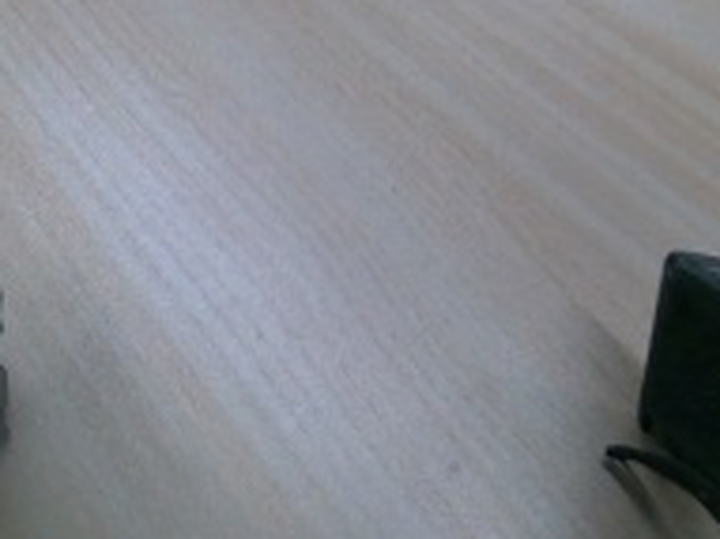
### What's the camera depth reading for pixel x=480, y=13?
around 13.9 centimetres

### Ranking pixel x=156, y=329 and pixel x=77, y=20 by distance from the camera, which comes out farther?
pixel x=77, y=20

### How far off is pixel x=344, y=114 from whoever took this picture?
around 12.6 centimetres

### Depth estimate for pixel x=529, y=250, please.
around 11.9 centimetres

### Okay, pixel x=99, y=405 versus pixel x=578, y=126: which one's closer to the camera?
pixel x=99, y=405

